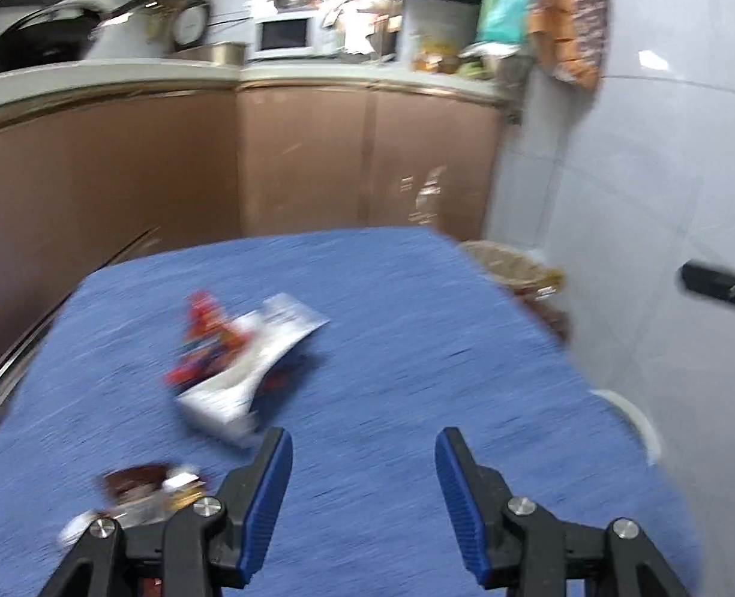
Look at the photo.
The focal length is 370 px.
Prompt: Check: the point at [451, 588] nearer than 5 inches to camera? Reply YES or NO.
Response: NO

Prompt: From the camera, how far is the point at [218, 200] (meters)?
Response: 1.037 meters

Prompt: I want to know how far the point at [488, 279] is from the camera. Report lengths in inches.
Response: 19.5 inches

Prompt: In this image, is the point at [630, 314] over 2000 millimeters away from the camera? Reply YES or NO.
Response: NO

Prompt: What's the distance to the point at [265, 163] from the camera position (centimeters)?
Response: 120.3 centimeters

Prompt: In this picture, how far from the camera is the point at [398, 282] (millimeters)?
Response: 467 millimeters

